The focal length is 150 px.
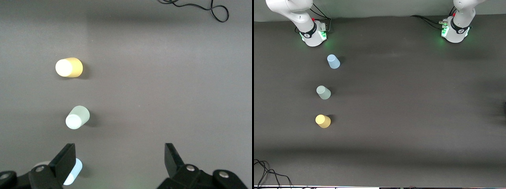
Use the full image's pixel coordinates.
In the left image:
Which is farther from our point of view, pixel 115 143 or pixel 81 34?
pixel 115 143

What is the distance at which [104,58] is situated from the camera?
575 mm

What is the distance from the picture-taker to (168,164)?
13.6 centimetres

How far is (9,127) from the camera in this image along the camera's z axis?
62.2 centimetres

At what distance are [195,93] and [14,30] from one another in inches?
28.52

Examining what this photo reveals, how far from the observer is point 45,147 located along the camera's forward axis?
2.103ft

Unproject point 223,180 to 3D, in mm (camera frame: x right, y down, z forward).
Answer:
(58, 51, 90)

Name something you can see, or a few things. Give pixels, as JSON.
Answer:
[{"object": "blue cup", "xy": [74, 171]}]

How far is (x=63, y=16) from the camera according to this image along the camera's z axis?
545 millimetres

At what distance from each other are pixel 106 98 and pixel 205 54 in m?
0.415

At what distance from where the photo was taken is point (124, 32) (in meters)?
0.559

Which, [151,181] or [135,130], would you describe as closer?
[135,130]

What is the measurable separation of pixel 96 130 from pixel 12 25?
50.0cm

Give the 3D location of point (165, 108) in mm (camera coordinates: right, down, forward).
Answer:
(155, 54, 615)

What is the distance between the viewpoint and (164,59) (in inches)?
22.79

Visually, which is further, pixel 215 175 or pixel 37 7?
pixel 37 7

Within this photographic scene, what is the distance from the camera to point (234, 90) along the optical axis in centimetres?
60.5

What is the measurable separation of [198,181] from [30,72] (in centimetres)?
65.6
